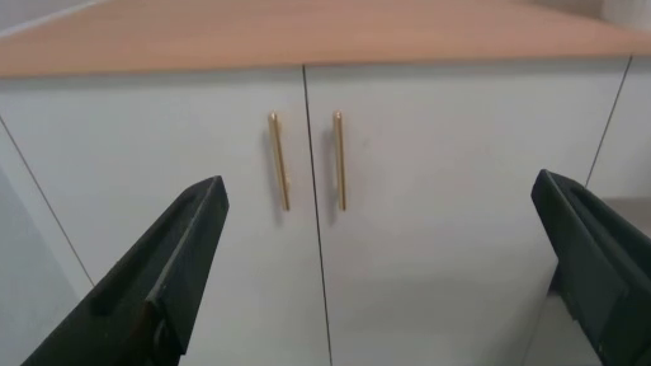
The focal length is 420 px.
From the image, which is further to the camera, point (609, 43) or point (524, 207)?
point (524, 207)

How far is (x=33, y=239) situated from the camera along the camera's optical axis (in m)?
0.636

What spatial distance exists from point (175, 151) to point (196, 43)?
5.55 inches

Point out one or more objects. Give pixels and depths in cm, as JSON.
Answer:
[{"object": "cupboard doors", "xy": [303, 163], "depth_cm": 56.4}]

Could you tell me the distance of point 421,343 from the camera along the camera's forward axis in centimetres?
78.0

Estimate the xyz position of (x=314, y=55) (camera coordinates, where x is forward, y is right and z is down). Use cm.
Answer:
(48.0, -1.3, -14.6)

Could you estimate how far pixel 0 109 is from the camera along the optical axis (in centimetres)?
54.4

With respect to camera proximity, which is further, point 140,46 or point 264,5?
point 264,5

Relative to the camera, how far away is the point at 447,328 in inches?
29.70

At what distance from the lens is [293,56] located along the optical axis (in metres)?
0.482

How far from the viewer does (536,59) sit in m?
0.470

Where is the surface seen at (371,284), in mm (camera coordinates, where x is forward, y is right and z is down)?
(691, 78, 172)

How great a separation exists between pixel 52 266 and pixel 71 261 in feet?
0.086

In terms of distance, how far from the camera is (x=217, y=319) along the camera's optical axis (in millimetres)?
751

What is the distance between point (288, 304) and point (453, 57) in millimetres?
487

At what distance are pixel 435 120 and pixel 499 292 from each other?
364 millimetres

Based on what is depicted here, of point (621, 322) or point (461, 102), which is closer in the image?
point (621, 322)

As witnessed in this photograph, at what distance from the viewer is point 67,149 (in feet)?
1.864
